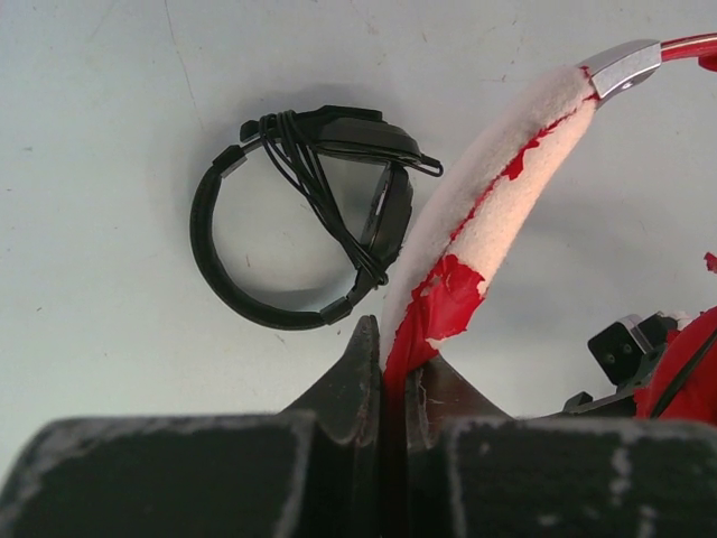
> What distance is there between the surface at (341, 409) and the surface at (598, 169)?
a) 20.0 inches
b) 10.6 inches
a
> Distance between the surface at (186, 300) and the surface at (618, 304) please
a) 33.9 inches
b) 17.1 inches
b
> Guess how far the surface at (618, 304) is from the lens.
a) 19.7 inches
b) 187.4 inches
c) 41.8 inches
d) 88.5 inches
a
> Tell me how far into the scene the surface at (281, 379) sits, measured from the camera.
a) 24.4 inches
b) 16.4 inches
b
